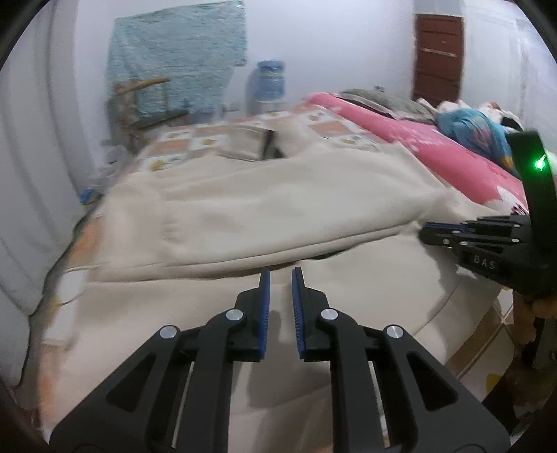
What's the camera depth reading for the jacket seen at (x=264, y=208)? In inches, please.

8.4 inches.

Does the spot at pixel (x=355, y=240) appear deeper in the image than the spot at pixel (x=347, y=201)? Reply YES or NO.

NO.

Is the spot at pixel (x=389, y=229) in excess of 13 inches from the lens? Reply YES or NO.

NO.

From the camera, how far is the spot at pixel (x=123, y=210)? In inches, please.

7.8 inches.

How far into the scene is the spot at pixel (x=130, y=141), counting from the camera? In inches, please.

51.0 inches.

